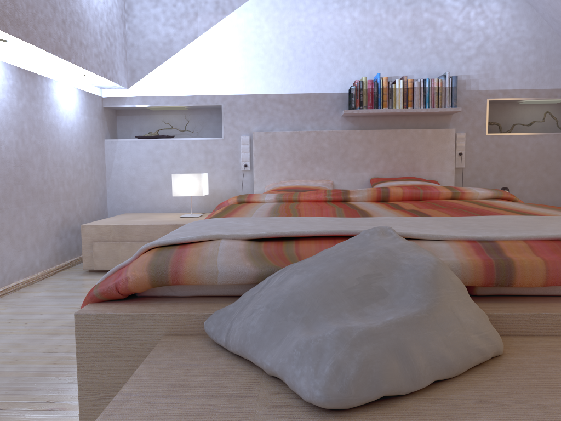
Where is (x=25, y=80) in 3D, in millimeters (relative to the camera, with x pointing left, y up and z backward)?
(1555, 793, -2962)

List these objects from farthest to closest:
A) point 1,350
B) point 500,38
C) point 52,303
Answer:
point 500,38, point 52,303, point 1,350

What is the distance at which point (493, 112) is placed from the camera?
169 inches

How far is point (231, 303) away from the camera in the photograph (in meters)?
1.21

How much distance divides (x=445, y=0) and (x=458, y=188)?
5.89 ft

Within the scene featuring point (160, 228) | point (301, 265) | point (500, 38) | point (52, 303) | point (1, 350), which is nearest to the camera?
point (301, 265)

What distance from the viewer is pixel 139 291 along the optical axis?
1228mm

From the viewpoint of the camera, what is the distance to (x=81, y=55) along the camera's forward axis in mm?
3227

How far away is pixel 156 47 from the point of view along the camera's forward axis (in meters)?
4.07

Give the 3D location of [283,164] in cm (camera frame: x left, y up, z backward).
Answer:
(-2, 38, -401)

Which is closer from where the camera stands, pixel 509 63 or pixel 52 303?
pixel 52 303

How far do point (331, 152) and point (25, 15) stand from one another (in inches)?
91.8

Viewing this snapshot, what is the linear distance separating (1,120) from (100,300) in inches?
78.6

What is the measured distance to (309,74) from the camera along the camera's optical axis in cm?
404

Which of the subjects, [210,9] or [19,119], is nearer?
[19,119]

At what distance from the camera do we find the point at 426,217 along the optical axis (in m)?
1.75

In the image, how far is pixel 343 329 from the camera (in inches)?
33.5

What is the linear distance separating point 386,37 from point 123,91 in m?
2.24

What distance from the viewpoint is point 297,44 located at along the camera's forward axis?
158 inches

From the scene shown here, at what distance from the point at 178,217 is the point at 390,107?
6.14ft

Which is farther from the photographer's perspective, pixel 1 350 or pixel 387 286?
pixel 1 350

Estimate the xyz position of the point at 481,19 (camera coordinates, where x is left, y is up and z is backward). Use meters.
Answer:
(-1.63, 1.55, -3.95)

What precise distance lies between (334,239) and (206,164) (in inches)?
116
